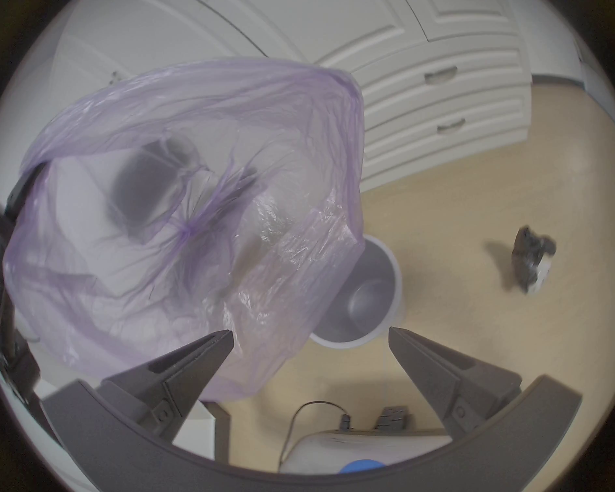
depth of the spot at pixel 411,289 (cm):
42.1
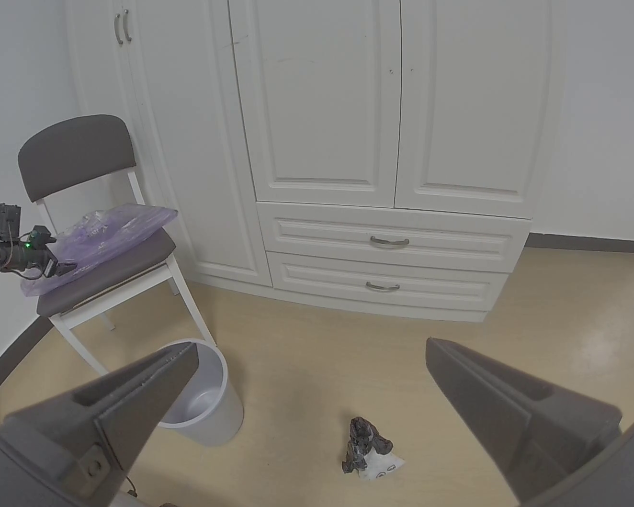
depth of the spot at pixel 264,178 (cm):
66.9
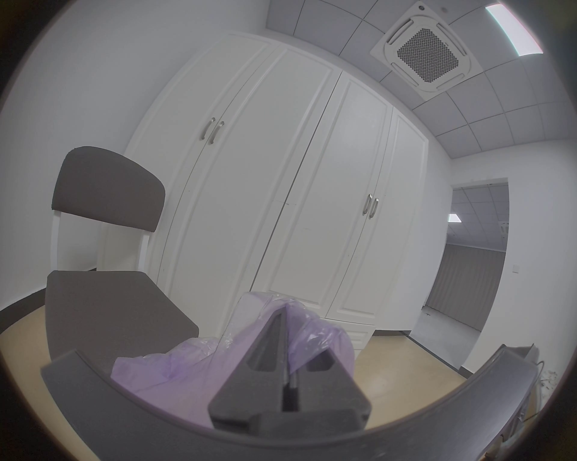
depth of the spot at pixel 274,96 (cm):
57.7
